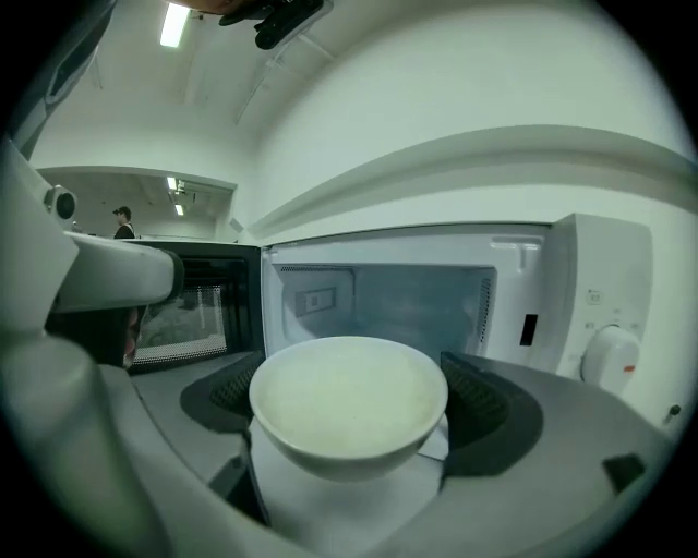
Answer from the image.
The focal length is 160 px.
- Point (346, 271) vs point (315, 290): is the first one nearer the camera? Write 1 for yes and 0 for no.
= 0
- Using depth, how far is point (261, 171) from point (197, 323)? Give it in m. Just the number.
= 2.131
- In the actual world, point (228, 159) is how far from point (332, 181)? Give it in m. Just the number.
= 1.984
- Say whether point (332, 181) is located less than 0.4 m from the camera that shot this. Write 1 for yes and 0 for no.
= 0
